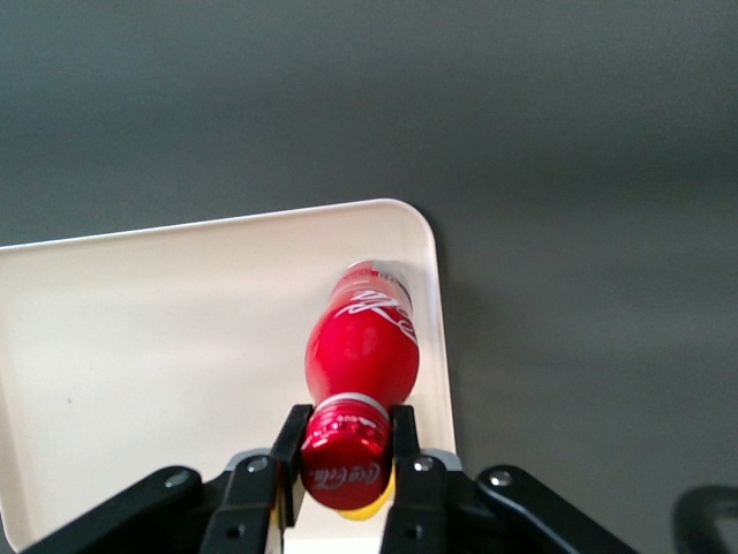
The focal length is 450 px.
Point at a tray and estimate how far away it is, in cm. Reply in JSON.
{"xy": [152, 343], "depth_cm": 34.3}
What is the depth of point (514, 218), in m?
0.310
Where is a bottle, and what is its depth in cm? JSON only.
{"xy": [362, 357], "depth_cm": 16.0}
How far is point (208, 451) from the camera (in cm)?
34.5
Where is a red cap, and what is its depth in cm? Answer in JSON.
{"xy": [347, 456], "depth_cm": 12.3}
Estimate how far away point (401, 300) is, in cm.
22.4
